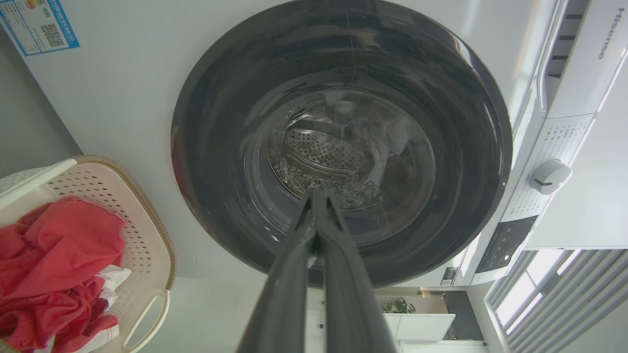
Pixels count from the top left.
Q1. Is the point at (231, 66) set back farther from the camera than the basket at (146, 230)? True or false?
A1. False

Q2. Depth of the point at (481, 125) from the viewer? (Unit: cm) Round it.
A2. Around 27 cm

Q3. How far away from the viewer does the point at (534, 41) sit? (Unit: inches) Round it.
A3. Around 10 in

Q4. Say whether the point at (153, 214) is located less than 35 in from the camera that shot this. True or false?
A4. True

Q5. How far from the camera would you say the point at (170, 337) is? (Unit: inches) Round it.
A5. Around 25 in

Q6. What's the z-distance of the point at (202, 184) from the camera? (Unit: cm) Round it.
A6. Around 35 cm

